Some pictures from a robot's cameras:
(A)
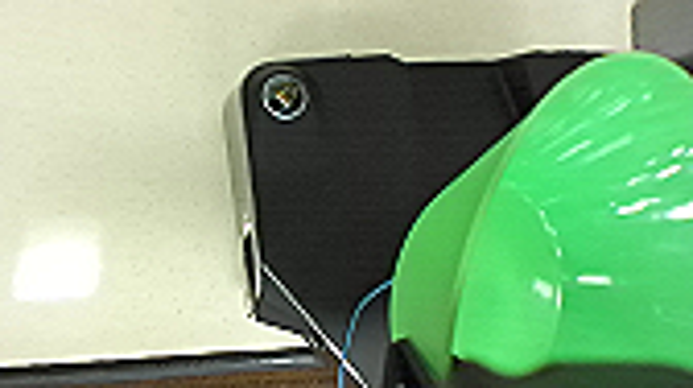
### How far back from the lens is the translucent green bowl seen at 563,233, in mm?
approximately 193 mm

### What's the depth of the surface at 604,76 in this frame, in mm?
approximately 155 mm

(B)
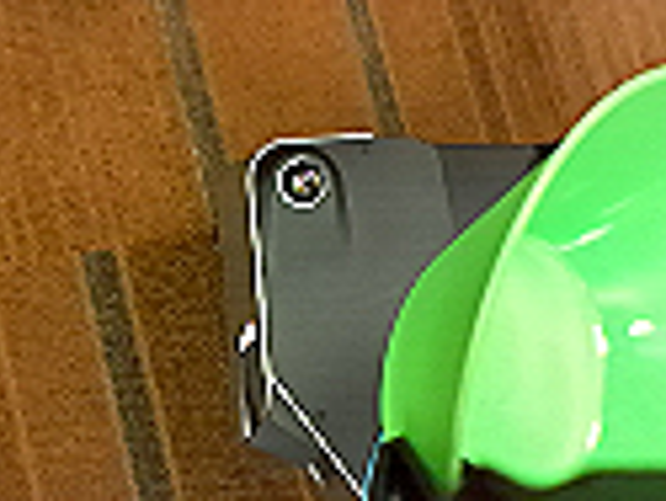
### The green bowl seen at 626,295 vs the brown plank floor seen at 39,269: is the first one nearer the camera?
yes

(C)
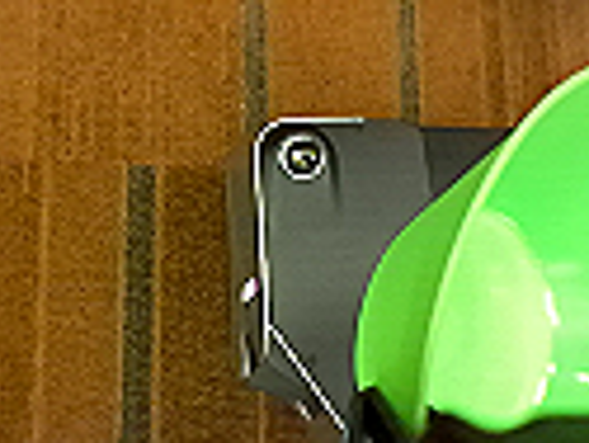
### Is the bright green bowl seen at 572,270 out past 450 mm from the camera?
no

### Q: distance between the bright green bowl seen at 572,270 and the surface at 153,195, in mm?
approximately 673 mm

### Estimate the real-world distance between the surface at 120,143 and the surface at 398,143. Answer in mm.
approximately 468 mm

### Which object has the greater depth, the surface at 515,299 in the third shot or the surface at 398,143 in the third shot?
the surface at 398,143 in the third shot

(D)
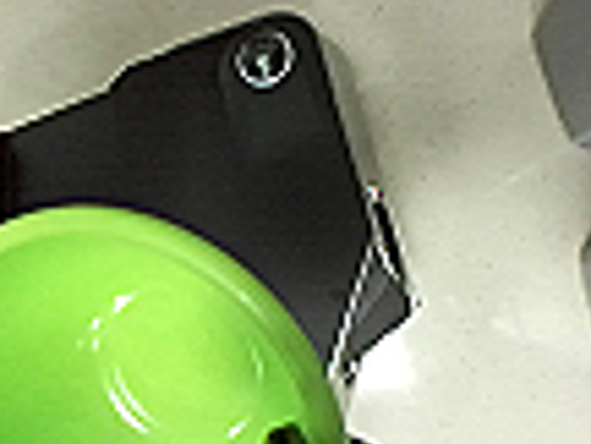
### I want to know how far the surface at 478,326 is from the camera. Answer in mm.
approximately 710 mm

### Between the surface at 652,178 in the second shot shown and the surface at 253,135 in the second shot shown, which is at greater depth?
the surface at 253,135 in the second shot shown

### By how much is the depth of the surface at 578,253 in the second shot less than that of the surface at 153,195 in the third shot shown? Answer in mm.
559 mm

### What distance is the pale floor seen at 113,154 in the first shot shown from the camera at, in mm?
approximately 710 mm

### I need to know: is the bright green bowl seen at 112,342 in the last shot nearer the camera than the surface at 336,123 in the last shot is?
yes

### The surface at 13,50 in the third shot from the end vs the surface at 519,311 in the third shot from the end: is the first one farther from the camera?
yes

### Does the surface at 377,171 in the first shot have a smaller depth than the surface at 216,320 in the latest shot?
no

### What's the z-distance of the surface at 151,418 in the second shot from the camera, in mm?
approximately 697 mm

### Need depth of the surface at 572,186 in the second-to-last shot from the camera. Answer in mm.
approximately 167 mm

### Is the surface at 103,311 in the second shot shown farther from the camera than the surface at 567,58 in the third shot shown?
no

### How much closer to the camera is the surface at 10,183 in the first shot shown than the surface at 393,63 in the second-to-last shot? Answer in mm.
231 mm

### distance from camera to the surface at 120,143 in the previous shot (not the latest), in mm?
approximately 740 mm

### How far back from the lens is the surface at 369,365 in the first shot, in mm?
approximately 412 mm

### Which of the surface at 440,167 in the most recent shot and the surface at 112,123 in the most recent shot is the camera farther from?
the surface at 440,167 in the most recent shot

